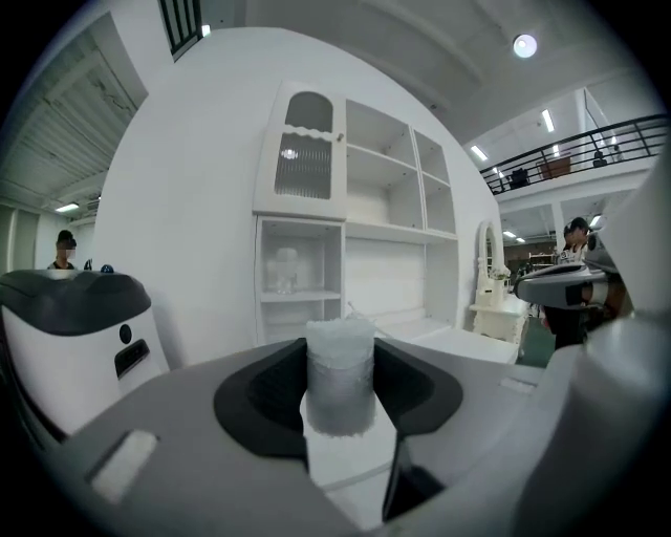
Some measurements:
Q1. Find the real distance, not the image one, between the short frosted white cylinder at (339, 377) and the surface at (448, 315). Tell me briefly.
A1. Straight line: 0.983 m.

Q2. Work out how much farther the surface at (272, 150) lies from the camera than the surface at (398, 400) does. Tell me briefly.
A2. 0.358 m.

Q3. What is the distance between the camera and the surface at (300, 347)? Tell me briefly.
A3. Roughly 0.080 m.

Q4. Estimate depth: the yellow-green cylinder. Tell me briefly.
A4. This image doesn't seem to have a yellow-green cylinder in it.

